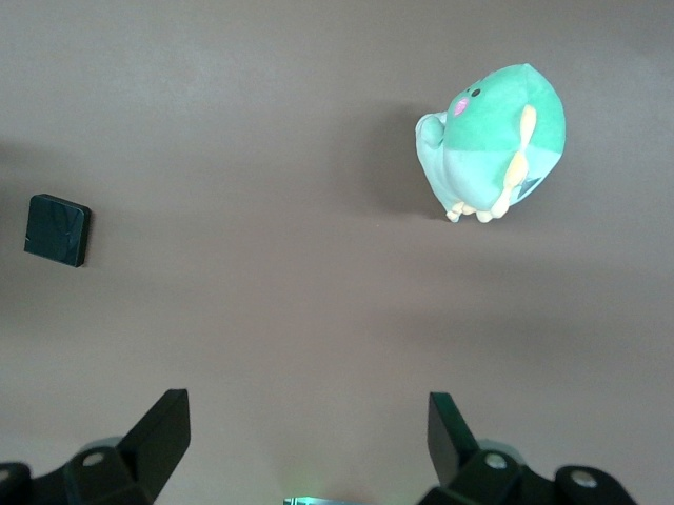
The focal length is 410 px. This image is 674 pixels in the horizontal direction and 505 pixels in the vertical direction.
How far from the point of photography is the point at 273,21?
486mm

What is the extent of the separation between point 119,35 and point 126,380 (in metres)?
0.472

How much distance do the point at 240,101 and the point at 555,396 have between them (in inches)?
23.40

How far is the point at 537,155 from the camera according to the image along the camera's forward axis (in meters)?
0.337

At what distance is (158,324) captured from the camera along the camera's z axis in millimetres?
580

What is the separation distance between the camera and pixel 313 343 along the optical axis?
57.9cm

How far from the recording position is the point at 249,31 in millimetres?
489

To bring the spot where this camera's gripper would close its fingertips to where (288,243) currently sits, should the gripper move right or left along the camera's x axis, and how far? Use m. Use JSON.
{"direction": "left", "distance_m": 0.058}

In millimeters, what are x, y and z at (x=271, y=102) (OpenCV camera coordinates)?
(-85, -189, 507)

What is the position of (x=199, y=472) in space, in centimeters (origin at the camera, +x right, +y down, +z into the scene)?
(-22.0, 34.4, 63.5)

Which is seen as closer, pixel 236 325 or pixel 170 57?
pixel 170 57

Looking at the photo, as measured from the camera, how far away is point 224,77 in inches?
19.76

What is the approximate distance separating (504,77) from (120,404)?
2.172ft

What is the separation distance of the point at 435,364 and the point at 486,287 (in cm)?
13.1

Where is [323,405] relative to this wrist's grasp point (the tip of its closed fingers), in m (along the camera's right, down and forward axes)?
(-0.013, 0.164, 0.437)

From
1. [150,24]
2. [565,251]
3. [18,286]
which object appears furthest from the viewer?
[18,286]

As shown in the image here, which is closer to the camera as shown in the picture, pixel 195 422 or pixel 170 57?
pixel 170 57

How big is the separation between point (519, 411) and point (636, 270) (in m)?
0.253

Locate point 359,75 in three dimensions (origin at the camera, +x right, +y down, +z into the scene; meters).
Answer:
(0.024, -0.219, 0.496)

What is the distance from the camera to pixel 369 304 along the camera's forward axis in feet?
1.850

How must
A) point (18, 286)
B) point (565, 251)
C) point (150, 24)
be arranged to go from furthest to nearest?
point (18, 286), point (565, 251), point (150, 24)

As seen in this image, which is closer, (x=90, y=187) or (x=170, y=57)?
(x=170, y=57)

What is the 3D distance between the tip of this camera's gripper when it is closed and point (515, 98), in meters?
0.297

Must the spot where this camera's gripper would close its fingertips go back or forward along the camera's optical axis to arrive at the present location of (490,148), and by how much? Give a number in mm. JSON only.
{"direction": "forward", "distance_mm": 181}

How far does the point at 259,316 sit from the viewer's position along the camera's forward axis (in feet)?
1.879

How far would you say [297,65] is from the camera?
1.629 ft

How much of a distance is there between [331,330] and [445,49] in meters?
0.390
